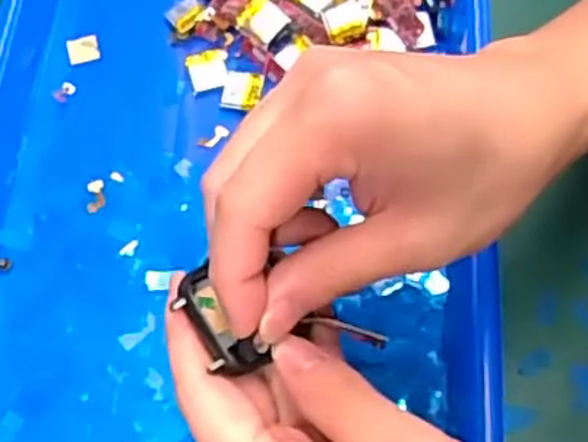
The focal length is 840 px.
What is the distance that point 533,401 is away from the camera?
1.215ft

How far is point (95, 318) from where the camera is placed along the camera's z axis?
1.274ft

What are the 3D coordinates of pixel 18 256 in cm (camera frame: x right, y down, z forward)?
(-12.9, 1.6, 40.2)

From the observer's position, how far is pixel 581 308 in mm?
386

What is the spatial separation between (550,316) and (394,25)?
0.540 ft

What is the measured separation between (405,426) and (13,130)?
0.27 m

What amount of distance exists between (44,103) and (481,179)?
0.26 meters

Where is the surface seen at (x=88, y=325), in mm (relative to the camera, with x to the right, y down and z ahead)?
(-93, 47, 387)

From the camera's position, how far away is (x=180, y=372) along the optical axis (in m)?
0.26

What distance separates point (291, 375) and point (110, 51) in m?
0.25

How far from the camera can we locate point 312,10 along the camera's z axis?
1.431 ft

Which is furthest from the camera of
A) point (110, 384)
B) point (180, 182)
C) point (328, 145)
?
point (180, 182)

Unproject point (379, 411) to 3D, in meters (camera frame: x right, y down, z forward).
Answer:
(0.025, 0.056, 0.251)

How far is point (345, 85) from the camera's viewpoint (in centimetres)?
23.3

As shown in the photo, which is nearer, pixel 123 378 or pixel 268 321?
pixel 268 321

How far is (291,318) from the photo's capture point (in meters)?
0.27

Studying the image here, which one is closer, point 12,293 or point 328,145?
point 328,145

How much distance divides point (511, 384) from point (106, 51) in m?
0.27

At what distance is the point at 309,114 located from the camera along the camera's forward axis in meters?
0.23

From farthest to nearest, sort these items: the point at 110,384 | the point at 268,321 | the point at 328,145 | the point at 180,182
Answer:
the point at 180,182
the point at 110,384
the point at 268,321
the point at 328,145

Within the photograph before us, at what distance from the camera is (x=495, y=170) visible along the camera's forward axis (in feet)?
0.82

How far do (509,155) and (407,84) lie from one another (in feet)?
0.13
